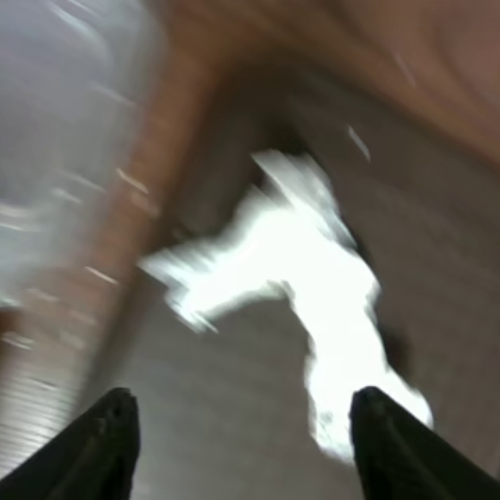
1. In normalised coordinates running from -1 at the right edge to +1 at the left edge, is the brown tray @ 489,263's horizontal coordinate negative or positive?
negative
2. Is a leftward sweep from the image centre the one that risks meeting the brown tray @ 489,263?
no
